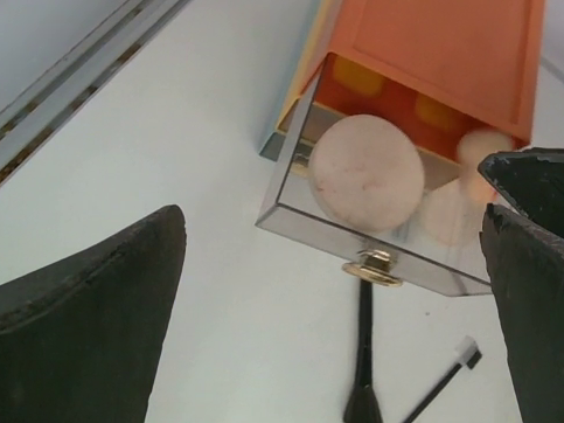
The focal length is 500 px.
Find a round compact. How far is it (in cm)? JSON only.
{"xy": [364, 165], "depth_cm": 36.7}
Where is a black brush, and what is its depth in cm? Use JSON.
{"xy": [357, 411], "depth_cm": 46.2}
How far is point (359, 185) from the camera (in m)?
0.36
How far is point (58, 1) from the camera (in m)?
0.45
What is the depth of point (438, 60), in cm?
35.5
